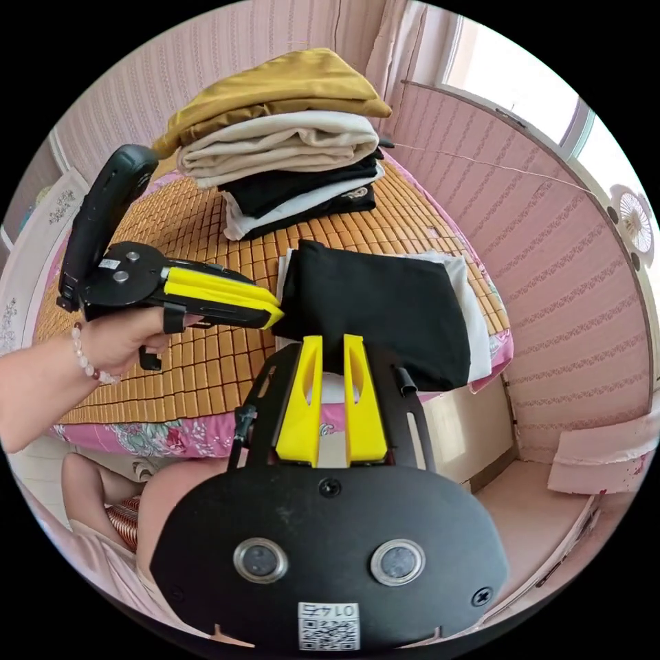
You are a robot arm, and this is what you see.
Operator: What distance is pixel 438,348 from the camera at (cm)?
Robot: Roughly 26.9 centimetres.
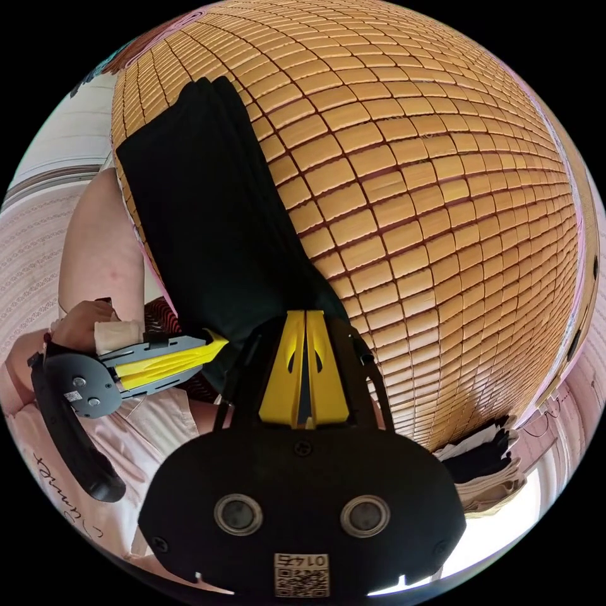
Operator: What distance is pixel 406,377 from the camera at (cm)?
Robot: Roughly 22.4 centimetres.
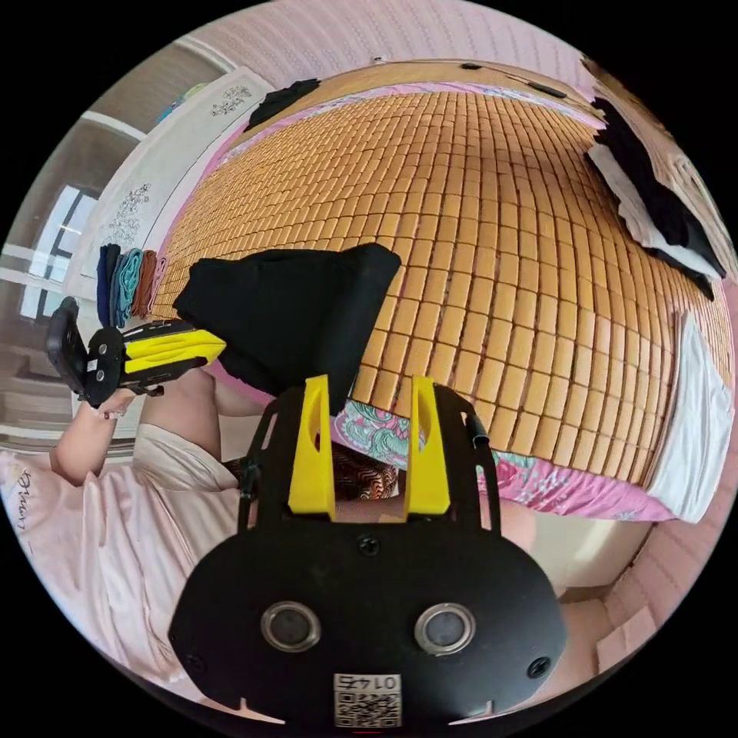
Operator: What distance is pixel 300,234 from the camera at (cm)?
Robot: Roughly 31.8 centimetres.
